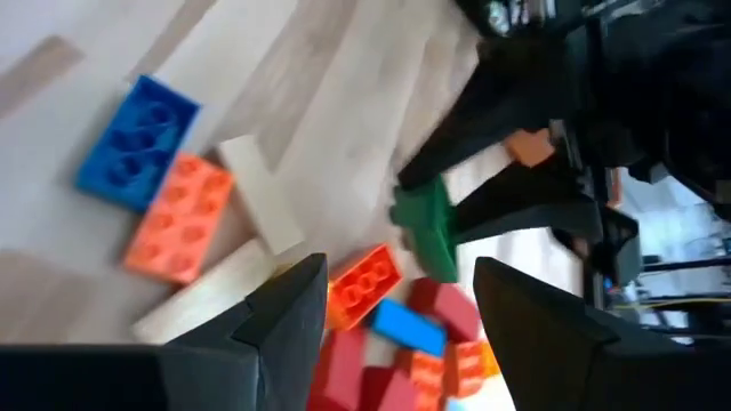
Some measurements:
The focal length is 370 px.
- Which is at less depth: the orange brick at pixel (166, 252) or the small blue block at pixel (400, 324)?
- The orange brick.
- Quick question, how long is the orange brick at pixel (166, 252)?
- 6.4 centimetres.
